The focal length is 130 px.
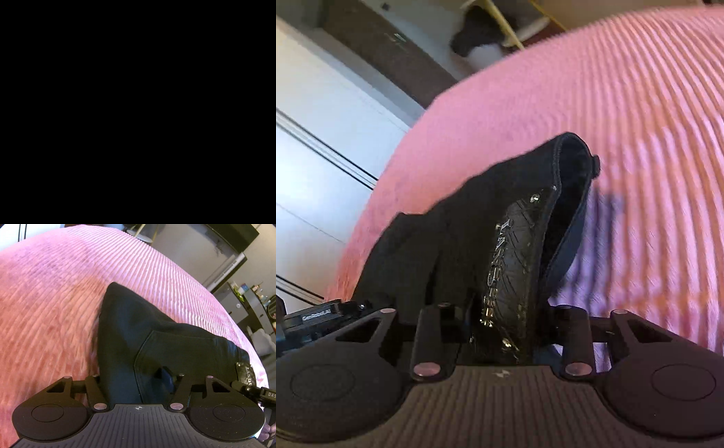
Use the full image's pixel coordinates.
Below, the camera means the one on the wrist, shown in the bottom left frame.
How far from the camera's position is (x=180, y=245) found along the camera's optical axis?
1431 millimetres

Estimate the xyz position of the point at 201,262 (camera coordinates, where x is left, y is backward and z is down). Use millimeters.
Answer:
(-902, -1447, -1093)

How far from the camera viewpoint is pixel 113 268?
29.2cm

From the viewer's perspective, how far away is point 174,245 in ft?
4.804

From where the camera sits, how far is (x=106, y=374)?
137 mm

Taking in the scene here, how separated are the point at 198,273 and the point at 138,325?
74.46 inches

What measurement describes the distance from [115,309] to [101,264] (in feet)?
0.594

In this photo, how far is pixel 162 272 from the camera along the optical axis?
0.398 meters

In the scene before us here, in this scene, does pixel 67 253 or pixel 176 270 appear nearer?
pixel 67 253

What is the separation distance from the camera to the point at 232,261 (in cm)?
111.0

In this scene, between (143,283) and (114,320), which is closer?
(114,320)

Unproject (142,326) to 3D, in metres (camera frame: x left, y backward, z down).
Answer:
(-0.006, -0.191, -0.019)

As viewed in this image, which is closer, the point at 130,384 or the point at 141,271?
the point at 130,384

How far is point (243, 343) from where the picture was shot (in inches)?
18.23

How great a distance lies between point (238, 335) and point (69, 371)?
64.9 centimetres

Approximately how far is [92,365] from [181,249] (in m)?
1.960

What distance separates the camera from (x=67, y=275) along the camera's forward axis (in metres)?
0.218
